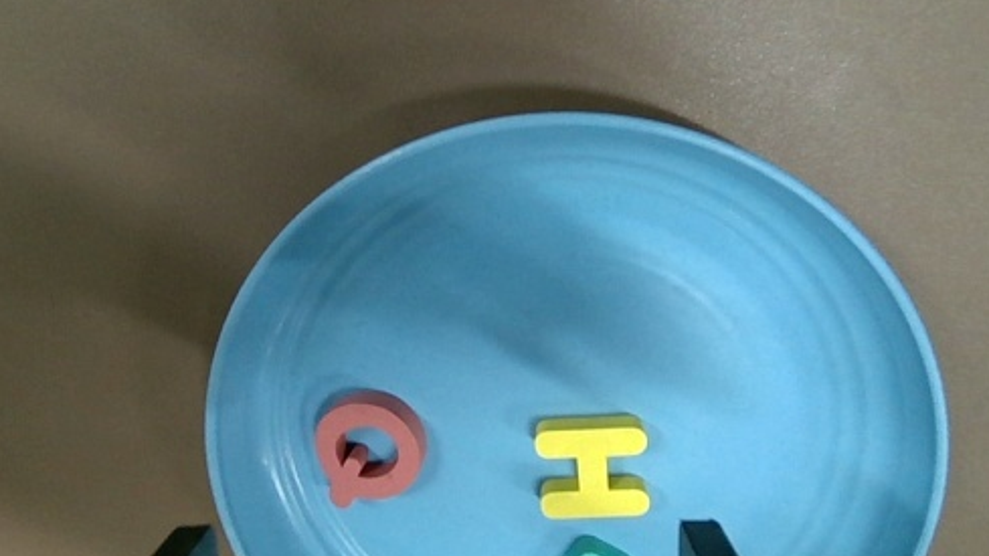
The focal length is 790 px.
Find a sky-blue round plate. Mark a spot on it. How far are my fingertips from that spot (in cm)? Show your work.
Where the fingertips would meet: pixel (450, 532), depth ≈ 16.4 cm
Sky-blue round plate: pixel (761, 286), depth ≈ 21.1 cm
Ahead = object depth − fingertip depth = 21.1 − 16.4 = 4.7 cm
Right of the fingertips ≈ 8.1 cm
Down from the fingertips ≈ -4.9 cm
Straight-line distance = √(ahead² + right² + down²) = √(4.7² + 8.1² + (-4.9)²) = 10.6 cm
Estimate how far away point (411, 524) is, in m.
0.24
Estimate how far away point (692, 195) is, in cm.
20.2
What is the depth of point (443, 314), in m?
0.22
